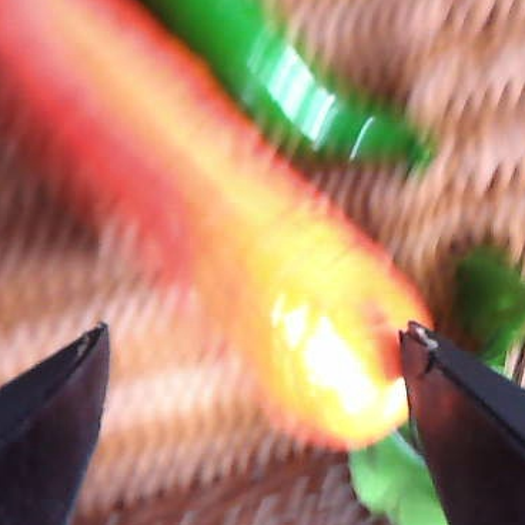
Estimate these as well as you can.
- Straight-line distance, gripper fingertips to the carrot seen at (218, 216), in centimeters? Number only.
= 3.3
